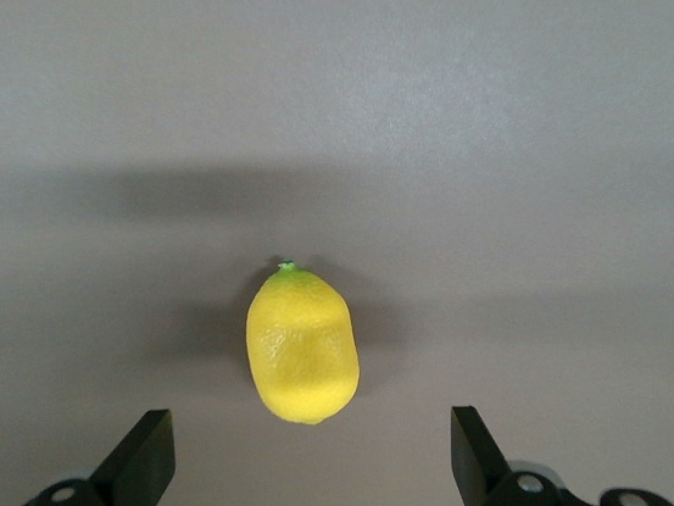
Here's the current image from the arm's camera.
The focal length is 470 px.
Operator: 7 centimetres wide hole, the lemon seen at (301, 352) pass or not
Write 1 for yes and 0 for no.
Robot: 1
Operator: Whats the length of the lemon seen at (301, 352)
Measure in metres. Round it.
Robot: 0.09 metres or so.
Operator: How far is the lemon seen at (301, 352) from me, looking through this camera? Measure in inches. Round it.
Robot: It's about 10 inches away.
